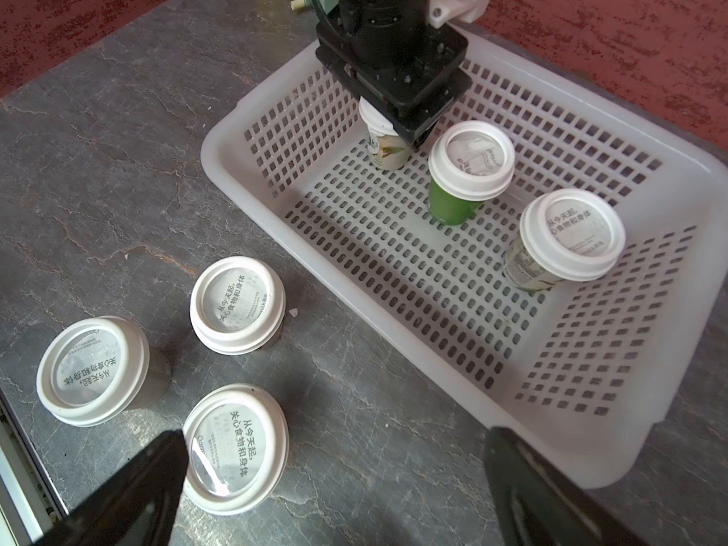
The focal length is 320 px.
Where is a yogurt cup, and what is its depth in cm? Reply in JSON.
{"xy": [385, 152], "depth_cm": 33.8}
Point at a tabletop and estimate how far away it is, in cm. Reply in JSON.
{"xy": [76, 184], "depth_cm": 38.3}
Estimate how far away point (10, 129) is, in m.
0.421
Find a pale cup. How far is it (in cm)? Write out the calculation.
Location: (572, 234)
Edge pixels: (554, 191), (570, 281)
Size in pixels = √((570 − 554)² + (281 − 191)²) = 91 px
Real size ≈ 6.7 cm
Distance from the camera = focal length × real size ÷ size in pixels = 320 × 6.7 ÷ 91 = 23.6 cm
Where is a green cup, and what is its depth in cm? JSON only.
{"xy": [470, 159], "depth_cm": 28.5}
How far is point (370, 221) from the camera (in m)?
0.346
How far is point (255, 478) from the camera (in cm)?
19.9
